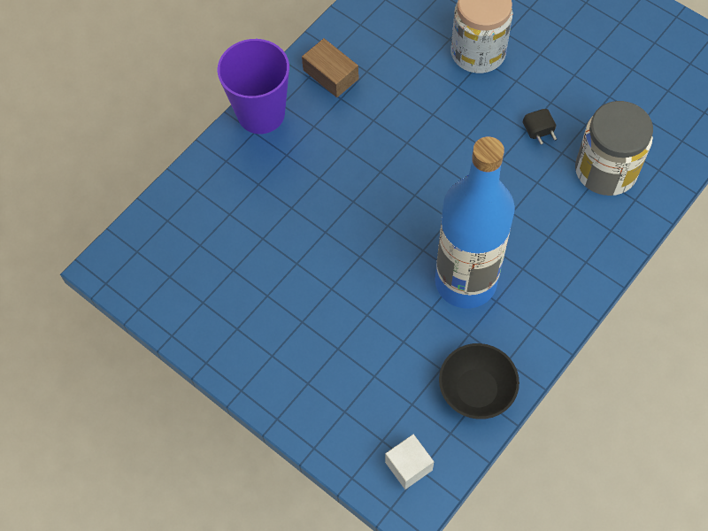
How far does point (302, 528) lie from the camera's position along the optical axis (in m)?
1.956

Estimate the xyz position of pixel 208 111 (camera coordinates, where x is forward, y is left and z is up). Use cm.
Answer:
(234.4, 31.1, 33.0)

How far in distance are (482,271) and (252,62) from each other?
1.381ft

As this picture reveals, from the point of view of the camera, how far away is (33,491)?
78.51 inches

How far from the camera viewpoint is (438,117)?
4.725 ft

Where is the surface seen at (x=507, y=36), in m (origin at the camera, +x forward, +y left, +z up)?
(1.422, -0.199, 0.297)

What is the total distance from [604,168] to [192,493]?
1036 mm

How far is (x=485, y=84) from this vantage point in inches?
57.52

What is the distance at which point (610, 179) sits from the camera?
134.2 cm

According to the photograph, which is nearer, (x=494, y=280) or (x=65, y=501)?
(x=494, y=280)

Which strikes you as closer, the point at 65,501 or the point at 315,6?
the point at 65,501

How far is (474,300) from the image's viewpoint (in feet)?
4.269

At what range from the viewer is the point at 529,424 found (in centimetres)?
203.1

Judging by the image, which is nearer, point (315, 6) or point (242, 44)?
point (242, 44)

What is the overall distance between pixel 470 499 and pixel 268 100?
93.5 cm

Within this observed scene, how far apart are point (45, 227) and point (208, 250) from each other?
97.8 cm

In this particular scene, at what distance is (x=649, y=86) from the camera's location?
1455 mm

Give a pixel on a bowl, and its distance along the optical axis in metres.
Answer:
(479,380), 1.277 metres

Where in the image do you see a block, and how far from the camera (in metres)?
(409,461), 1.202 metres
